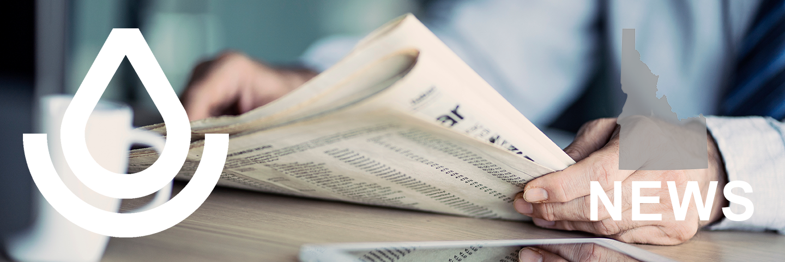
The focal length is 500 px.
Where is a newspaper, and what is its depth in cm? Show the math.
Pixel: (386, 135)
Opposite edges: (132, 153), (568, 156)
Size in the image = sqrt((568 - 132)**2 + (156 - 153)**2) = 436 px
Real size ~ 33.0 cm
Depth = focal length * real size / size in the image = 500 * 33.0 / 436 = 37.8 cm
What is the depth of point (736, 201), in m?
0.53
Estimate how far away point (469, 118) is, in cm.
35.0
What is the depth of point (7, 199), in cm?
30.7
